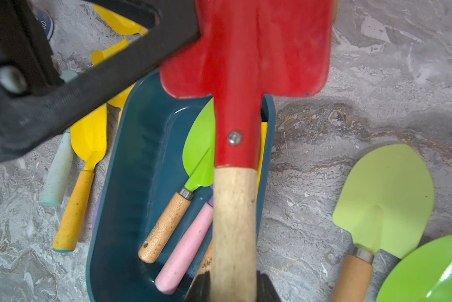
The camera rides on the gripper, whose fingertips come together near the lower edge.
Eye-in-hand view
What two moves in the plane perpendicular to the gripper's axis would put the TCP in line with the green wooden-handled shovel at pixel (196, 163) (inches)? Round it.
It's 2 in to the left and 1 in down.
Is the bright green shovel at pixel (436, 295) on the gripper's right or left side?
I'd say right.
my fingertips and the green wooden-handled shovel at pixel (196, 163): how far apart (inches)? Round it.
Around 7 in, I'd say.
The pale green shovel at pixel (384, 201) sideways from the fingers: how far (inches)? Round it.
6 in to the right, more or less.
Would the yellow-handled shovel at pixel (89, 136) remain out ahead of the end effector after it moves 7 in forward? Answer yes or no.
Yes
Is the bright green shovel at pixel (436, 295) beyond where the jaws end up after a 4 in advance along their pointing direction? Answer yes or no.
No
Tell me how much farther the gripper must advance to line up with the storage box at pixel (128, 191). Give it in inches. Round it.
The storage box at pixel (128, 191): 6 in.
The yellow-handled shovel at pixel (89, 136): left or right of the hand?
Left, no doubt.
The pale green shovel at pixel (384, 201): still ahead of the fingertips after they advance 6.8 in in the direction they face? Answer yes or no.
No
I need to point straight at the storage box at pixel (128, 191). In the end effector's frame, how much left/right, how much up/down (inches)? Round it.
To center the storage box at pixel (128, 191) on the tool axis, the gripper moves 5 in to the left and 2 in down.
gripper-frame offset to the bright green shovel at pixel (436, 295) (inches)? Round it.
In the end effector's own frame, reaching the bright green shovel at pixel (436, 295) takes a move of 7 in to the right, 3 in down and 2 in forward.
